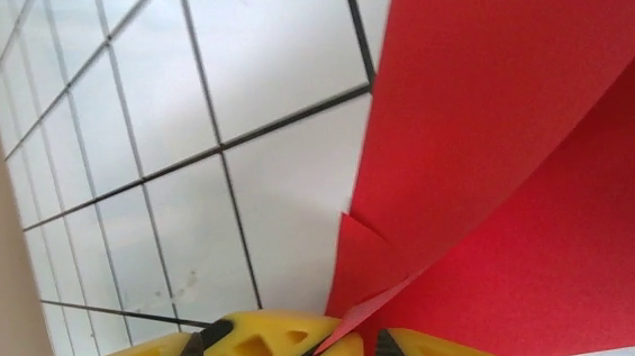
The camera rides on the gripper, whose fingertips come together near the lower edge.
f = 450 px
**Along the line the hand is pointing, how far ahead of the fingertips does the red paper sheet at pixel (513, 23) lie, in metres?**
0.061

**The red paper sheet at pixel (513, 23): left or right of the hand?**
right

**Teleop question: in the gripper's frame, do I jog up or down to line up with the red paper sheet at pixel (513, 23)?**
up

